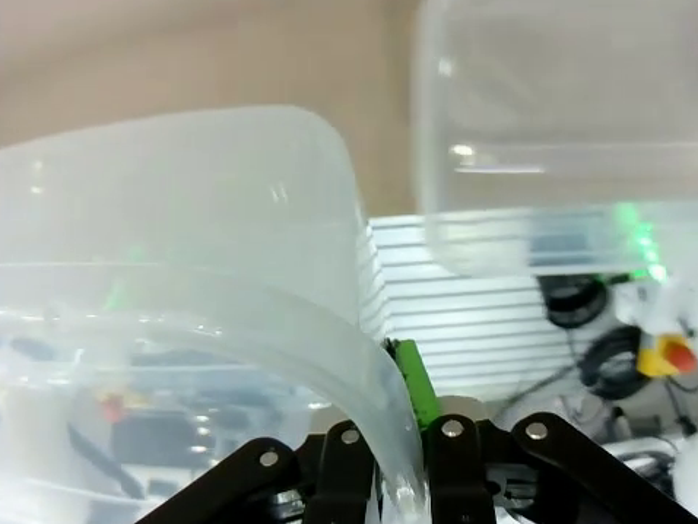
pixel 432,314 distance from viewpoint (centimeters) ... 73.1
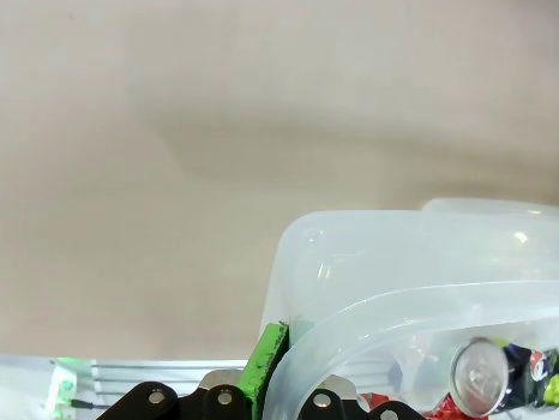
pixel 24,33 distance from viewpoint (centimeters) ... 28.5
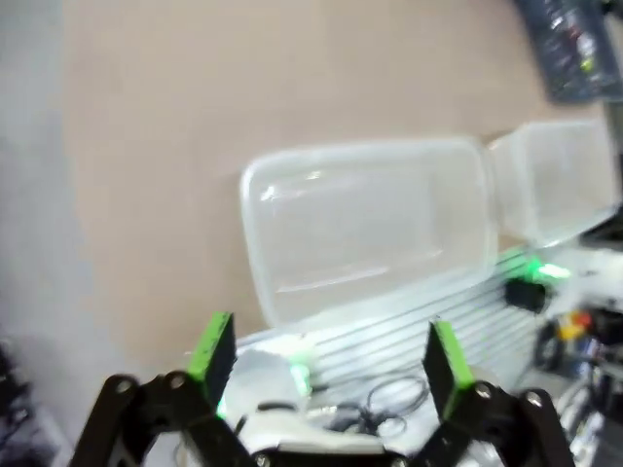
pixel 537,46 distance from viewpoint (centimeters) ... 56.8
